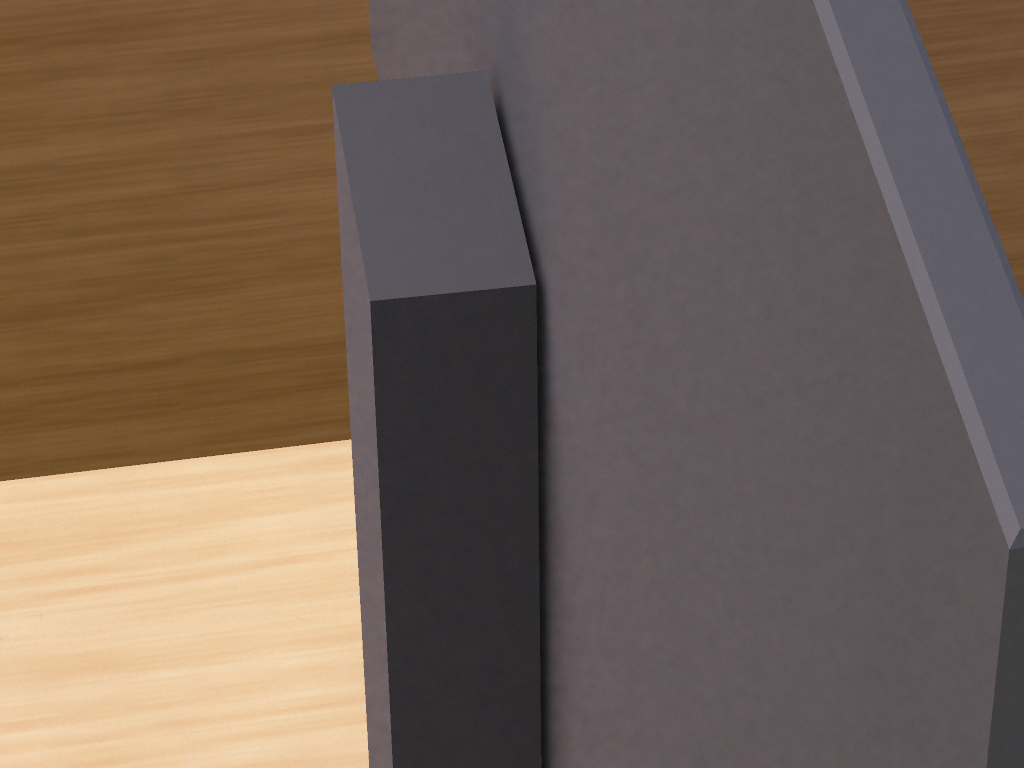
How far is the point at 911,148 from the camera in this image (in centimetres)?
29.9

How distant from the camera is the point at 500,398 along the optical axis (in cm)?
55.9

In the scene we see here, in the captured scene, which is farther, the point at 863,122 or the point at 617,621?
the point at 617,621

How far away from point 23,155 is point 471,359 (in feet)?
1.761

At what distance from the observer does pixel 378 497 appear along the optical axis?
1.877 feet

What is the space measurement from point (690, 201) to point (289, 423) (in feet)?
2.498

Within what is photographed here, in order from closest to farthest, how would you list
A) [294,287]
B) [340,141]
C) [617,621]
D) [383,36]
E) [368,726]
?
[617,621], [340,141], [368,726], [383,36], [294,287]

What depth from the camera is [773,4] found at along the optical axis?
1.101 ft

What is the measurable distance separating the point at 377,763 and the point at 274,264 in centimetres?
46.8

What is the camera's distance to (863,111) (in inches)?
11.94

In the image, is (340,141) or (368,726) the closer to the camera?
(340,141)

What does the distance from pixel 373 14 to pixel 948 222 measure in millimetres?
564

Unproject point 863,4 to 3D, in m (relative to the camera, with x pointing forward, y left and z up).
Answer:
(0.314, -0.030, 0.033)

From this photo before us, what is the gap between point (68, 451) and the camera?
1.145m

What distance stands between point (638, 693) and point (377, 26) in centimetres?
37.6

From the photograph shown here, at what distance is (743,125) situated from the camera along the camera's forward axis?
0.359 metres

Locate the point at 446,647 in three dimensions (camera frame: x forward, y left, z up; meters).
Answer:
(0.592, 0.011, -0.043)

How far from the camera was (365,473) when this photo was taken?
0.601 m

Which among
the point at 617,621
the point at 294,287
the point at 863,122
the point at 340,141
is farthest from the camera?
the point at 294,287

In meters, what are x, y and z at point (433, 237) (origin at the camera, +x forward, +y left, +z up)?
(0.554, 0.012, 0.022)

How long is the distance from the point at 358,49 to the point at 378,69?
0.711ft

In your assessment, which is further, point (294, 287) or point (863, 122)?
point (294, 287)

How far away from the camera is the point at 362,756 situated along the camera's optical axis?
0.856 meters
